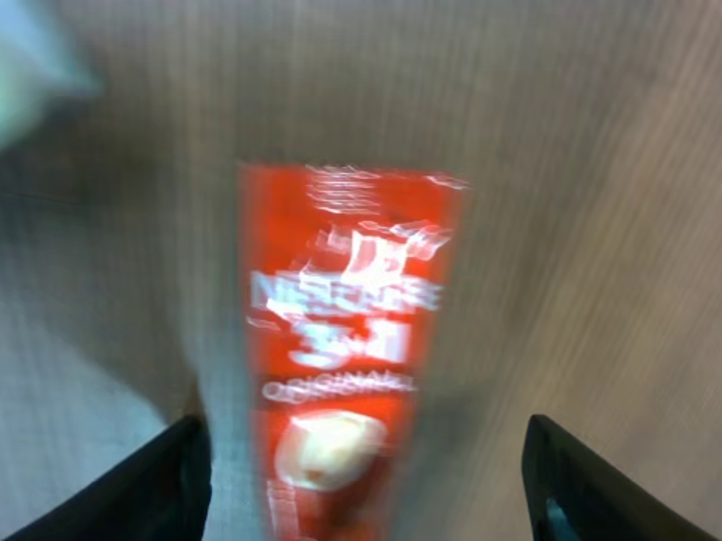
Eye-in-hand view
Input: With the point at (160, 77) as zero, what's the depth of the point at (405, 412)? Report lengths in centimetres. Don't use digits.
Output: Four centimetres.
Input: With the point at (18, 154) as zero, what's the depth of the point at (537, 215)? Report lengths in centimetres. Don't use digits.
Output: Three centimetres.
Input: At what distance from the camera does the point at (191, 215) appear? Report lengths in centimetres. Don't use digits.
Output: Eight centimetres.
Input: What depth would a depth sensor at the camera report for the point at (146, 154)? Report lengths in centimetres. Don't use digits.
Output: Seven centimetres.
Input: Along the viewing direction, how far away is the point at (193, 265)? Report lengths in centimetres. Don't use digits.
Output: Eight centimetres.
